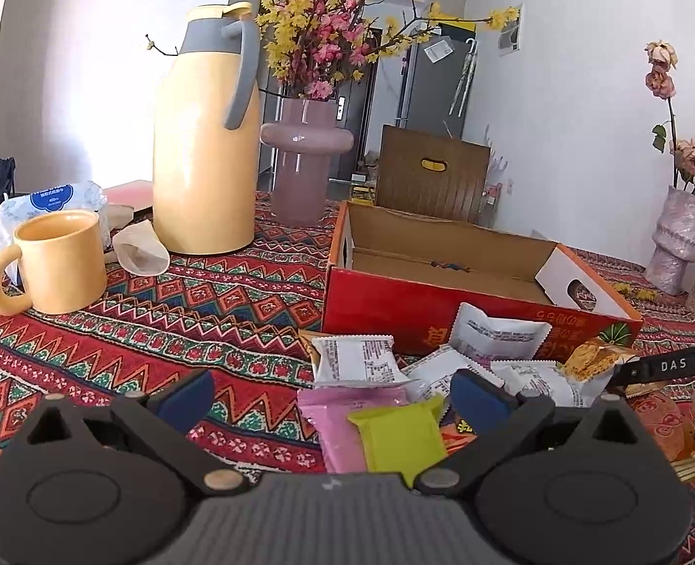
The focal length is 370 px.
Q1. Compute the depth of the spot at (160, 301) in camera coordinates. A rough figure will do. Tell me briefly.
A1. Roughly 13 inches from the viewpoint.

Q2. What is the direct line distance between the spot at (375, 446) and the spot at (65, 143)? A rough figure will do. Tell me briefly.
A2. Close to 142 inches.

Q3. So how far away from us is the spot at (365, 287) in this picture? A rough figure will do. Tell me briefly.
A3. About 11 inches.

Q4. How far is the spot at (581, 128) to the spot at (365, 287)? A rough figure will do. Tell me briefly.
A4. Looks like 59 inches.

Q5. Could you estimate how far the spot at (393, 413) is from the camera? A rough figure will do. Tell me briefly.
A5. I'd say 7 inches.

